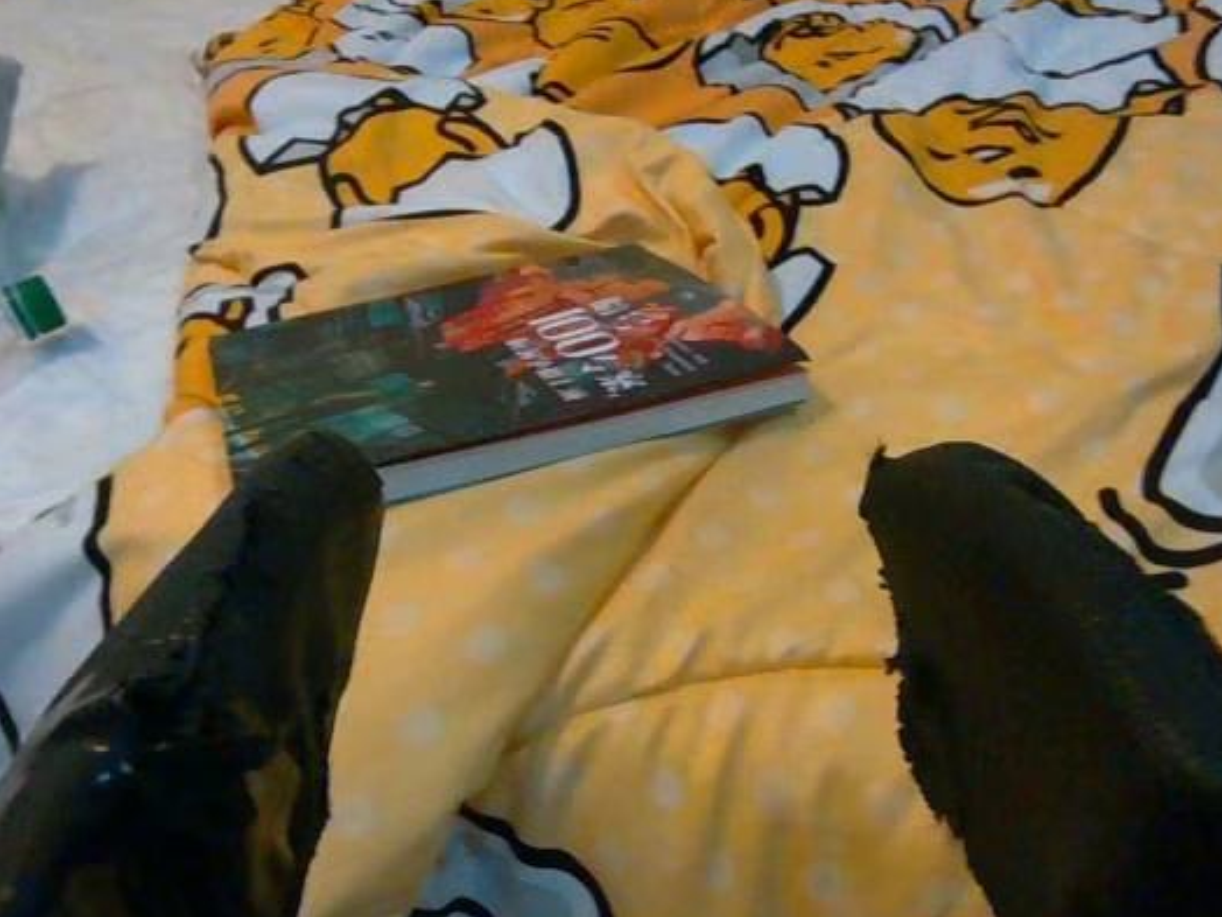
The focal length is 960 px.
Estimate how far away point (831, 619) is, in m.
0.276
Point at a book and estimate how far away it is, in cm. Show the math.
Pixel: (467, 381)
Edge pixels: (227, 437), (751, 314)
Size in pixels = √((751 - 227)² + (437 - 314)²) = 538 px
True size ≈ 19.6 cm
Distance = focal length × true size / size in pixels = 960 × 19.6 / 538 = 35.0 cm
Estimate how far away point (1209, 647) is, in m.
0.066
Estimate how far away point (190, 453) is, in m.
0.326
